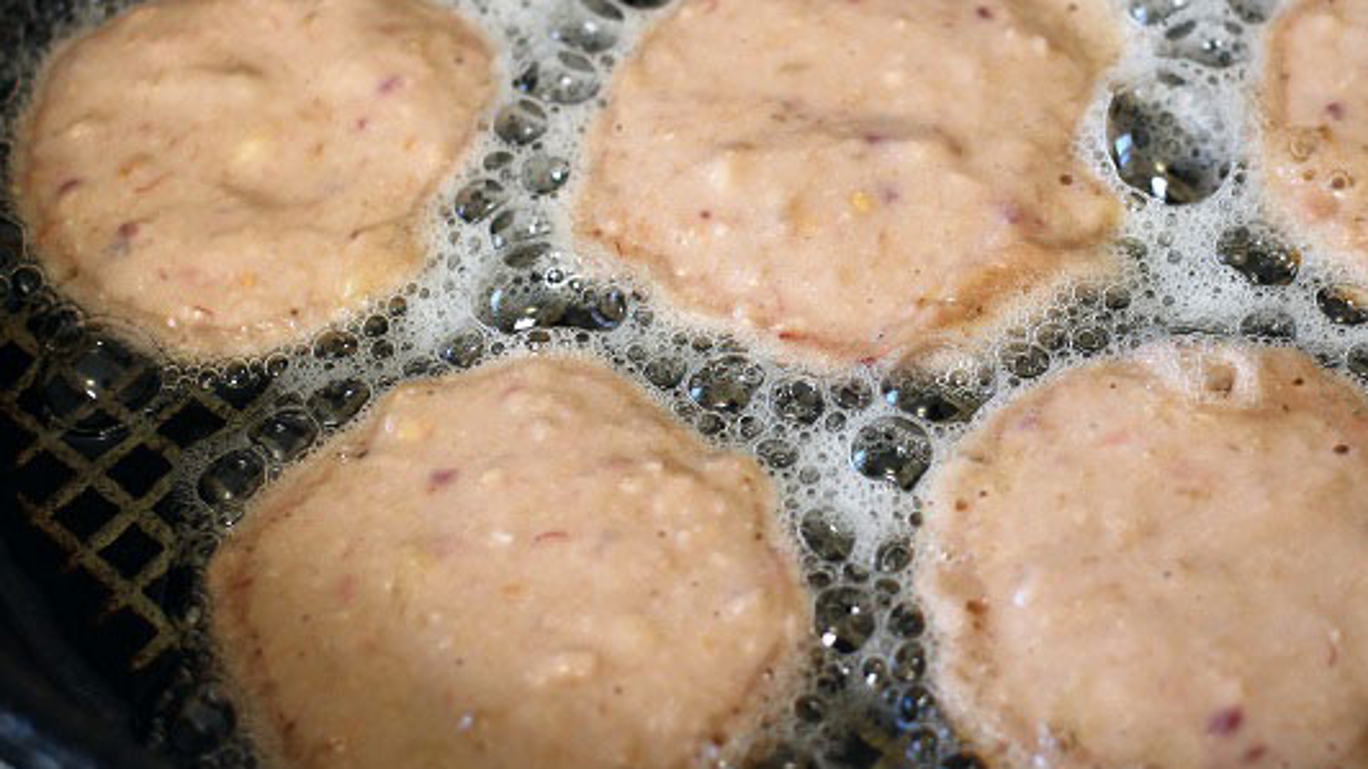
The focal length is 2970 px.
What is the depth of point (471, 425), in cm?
41.6
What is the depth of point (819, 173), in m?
0.435
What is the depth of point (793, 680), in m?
0.396
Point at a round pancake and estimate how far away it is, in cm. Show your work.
Position in the image: (510, 610)
Edges: (217, 641), (798, 585)
Size in the image = √((798 - 217)² + (641 - 585)²) = 584 px
Actual size ≈ 7.8 cm
Depth = focal length × actual size / size in the image = 2970 × 7.8 / 584 = 39.7 cm
